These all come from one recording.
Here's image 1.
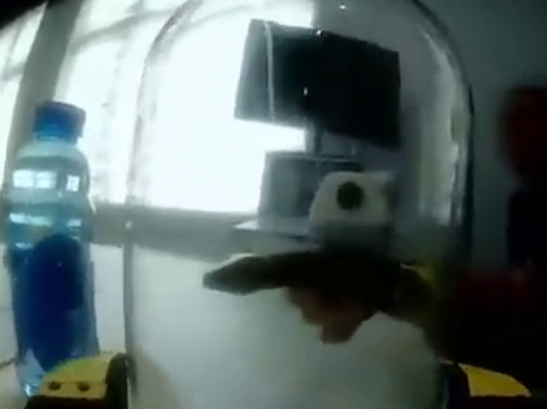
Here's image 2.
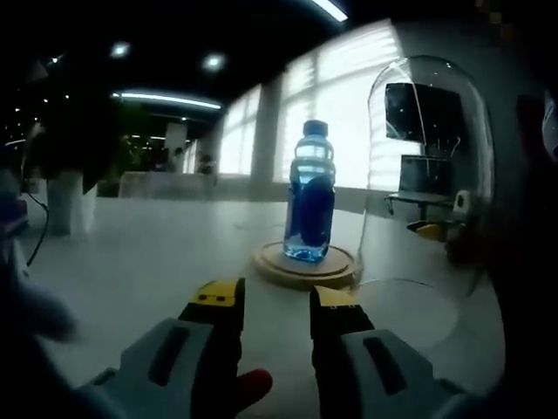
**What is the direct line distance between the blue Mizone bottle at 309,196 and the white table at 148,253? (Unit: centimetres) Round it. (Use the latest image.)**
about 30cm

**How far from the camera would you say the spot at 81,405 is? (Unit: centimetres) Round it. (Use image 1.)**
about 7cm

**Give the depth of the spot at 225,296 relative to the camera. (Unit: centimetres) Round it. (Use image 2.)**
about 9cm

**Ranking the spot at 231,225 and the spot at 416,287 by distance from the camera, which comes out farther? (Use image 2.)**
the spot at 231,225

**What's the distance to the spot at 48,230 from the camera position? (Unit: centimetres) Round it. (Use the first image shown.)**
about 16cm

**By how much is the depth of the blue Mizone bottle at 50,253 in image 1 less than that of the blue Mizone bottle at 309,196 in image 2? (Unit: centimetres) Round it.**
9cm

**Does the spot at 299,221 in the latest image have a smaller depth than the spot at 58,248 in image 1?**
no

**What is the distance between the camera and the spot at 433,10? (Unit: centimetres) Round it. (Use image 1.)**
about 108cm

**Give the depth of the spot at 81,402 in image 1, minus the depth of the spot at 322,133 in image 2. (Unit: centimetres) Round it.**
-19cm

